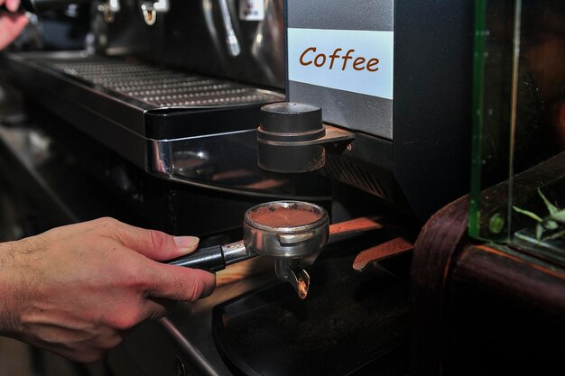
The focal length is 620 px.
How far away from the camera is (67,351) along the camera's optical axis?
0.75 metres

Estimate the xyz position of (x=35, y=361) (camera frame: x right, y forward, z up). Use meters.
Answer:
(-0.74, 1.85, -0.52)

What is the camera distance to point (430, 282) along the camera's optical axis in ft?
1.89

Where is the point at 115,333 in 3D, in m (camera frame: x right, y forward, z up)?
(-0.20, 0.73, -0.17)

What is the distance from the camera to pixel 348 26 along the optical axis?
28.4 inches

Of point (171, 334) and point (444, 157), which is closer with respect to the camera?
point (444, 157)

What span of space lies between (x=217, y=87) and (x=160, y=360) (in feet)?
1.72

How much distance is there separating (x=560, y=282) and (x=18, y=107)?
96.0 inches

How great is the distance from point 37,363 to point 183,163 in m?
1.21

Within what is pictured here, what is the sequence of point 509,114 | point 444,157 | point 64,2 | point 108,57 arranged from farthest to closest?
point 108,57
point 64,2
point 444,157
point 509,114

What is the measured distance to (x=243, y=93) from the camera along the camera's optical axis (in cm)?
112

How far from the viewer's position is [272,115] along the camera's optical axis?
27.6 inches

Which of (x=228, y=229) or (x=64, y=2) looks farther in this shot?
(x=64, y=2)

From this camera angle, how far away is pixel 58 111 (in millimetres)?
1382

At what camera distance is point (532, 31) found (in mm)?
601

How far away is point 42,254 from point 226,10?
2.30 ft

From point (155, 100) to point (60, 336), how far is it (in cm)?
45

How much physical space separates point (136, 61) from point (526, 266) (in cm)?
136

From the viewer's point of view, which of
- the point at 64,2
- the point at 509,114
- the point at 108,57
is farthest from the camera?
the point at 108,57

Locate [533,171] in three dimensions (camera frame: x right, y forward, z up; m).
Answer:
(0.26, 0.63, 0.02)

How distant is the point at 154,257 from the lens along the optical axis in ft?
2.43

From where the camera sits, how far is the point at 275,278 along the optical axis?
100 cm

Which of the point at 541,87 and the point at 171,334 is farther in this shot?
the point at 171,334
